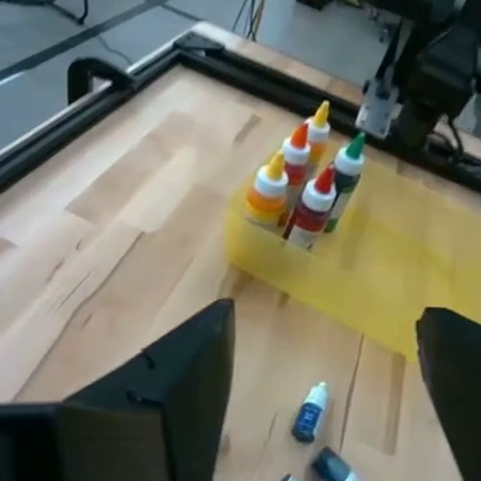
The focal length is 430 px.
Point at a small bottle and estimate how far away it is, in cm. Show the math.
Pixel: (313, 408)
Edge pixels: (300, 441), (324, 382)
Size in the image = sqrt((324 - 300)^2 + (441 - 382)^2) = 64 px
Physical size ≈ 4.9 cm
Depth = focal length * physical size / size in the image = 430 * 4.9 / 64 = 32.9 cm
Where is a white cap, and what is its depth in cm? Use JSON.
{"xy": [269, 187], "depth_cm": 36.5}
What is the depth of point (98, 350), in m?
0.324
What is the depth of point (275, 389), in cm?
34.6
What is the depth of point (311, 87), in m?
0.688
